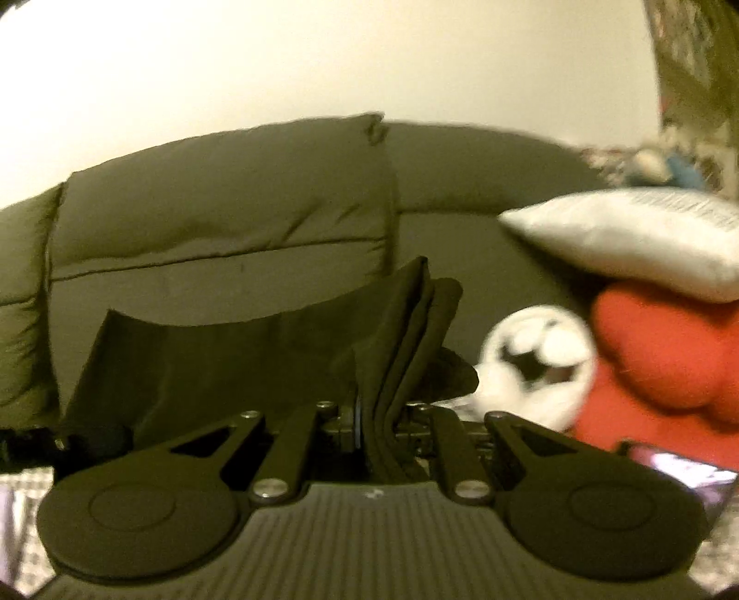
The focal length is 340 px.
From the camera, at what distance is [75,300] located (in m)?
0.393

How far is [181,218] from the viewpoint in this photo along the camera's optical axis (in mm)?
419

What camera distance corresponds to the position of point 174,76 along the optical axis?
0.519 metres

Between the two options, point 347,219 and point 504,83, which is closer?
point 347,219

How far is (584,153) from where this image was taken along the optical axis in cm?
68.5

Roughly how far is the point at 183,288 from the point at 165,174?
0.185 m

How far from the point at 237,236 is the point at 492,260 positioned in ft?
1.287

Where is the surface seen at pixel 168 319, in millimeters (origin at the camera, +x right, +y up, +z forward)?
(-268, -17, 399)

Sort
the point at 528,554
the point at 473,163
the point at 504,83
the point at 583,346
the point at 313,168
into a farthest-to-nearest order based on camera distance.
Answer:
1. the point at 504,83
2. the point at 473,163
3. the point at 313,168
4. the point at 583,346
5. the point at 528,554

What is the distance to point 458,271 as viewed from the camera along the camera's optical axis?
522 millimetres

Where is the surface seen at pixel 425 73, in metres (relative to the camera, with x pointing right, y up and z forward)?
(0.130, 0.555, 0.670)

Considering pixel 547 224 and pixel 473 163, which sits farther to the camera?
pixel 473 163

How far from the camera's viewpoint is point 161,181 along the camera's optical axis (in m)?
0.420

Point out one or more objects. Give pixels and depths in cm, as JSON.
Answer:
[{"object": "red cushion", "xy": [661, 360], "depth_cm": 26.5}, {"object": "black-and-white ball-shaped toy", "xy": [531, 360], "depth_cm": 44.1}]

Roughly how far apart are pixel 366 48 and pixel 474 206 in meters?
0.460

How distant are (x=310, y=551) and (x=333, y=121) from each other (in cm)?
58.8

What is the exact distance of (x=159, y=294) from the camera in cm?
40.5

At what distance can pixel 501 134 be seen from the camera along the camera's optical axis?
0.615 m
